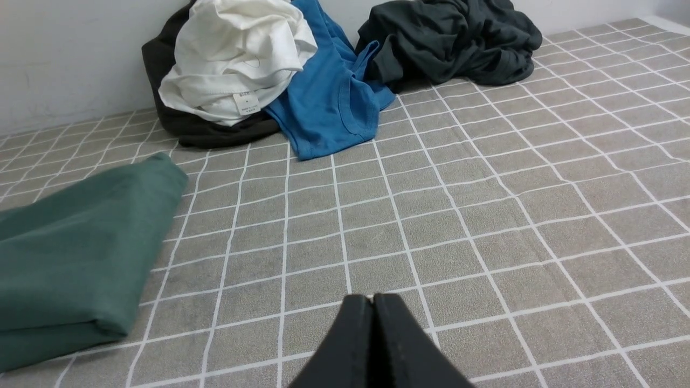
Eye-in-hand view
[request] I wonder if point x=152, y=45 is further away from the camera than point x=265, y=301.
[reply] Yes.
[request] does point x=404, y=373 sit further than 0.1 meters away from the lens
[reply] No.
[request] Report the depth value at point x=505, y=210.
[reply] Roughly 0.404 meters from the viewpoint.
[request] depth from camera for point x=34, y=290
[reply] The camera is 0.328 meters from point x=34, y=290.
[request] How far is point x=265, y=301 away from point x=152, y=45?
[reply] approx 0.462 meters
[request] Need depth of point x=520, y=230 from the camera.
[reply] The depth is 0.381 meters.
[request] Range to point x=329, y=285?
[reply] The camera is 0.364 meters from point x=329, y=285.
